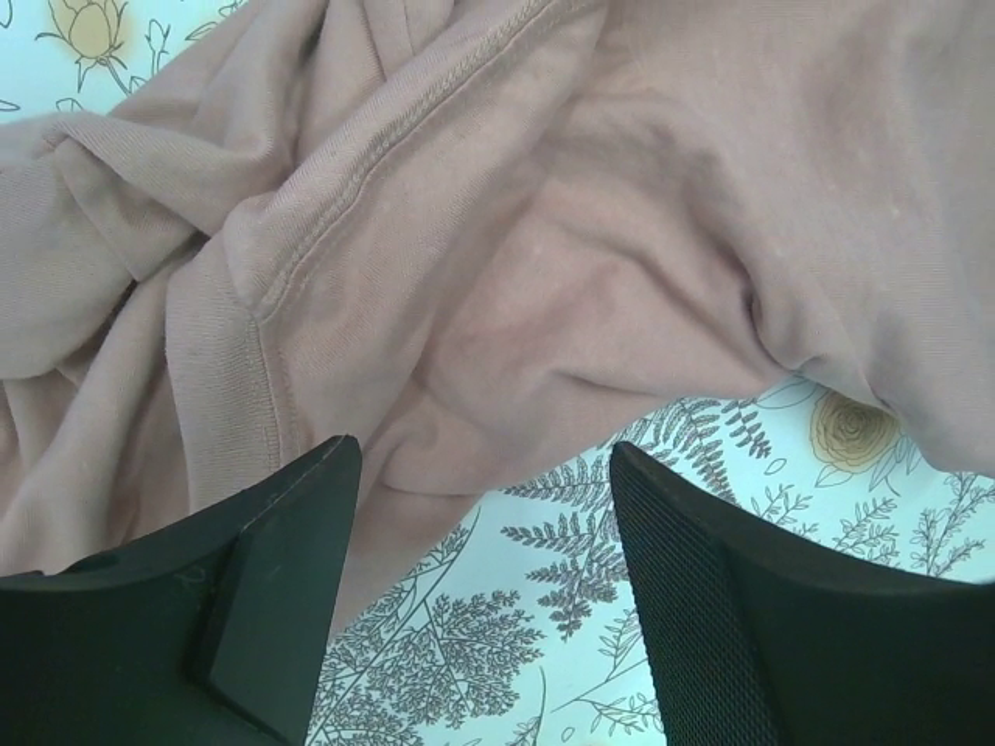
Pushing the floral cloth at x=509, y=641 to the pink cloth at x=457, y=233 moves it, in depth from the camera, closer
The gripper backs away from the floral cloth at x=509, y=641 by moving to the left.
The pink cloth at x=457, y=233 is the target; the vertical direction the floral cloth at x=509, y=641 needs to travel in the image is up.
